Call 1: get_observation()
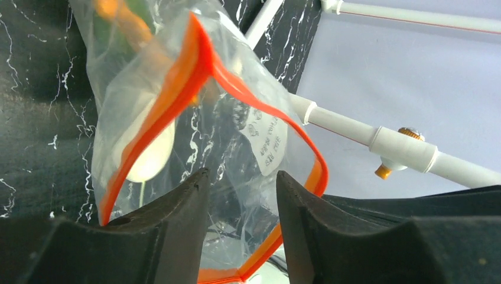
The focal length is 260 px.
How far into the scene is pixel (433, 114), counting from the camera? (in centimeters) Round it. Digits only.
61
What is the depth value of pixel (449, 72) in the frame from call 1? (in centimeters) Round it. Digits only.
59
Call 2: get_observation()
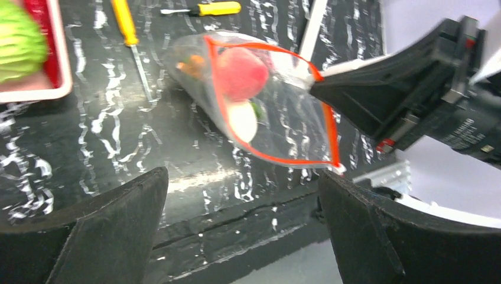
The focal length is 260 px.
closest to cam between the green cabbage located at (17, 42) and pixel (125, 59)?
green cabbage located at (17, 42)
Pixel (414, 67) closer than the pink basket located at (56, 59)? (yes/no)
yes
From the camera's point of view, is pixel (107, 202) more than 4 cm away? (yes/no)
yes
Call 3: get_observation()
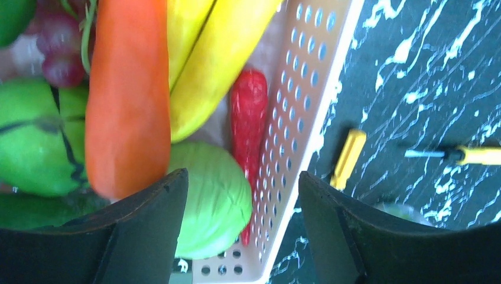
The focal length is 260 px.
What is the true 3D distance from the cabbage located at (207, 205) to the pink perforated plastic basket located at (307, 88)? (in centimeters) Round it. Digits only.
10
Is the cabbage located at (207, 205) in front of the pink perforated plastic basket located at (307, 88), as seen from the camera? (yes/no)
no
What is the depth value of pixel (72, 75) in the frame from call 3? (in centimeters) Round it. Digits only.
14
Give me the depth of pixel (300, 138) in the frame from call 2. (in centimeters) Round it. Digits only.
58
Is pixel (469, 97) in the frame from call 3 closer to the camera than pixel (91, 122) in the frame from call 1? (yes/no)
yes
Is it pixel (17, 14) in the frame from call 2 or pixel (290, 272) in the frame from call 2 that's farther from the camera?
pixel (290, 272) in the frame from call 2
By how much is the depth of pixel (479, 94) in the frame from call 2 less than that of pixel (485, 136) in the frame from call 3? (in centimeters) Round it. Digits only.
10
